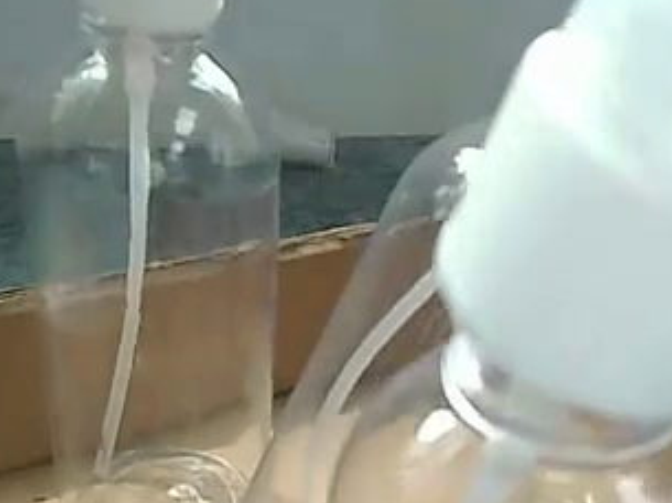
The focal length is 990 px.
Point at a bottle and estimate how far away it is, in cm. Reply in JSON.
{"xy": [146, 157], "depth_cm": 15.3}
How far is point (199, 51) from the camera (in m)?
0.153
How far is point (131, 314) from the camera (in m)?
0.165
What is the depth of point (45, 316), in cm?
17.2
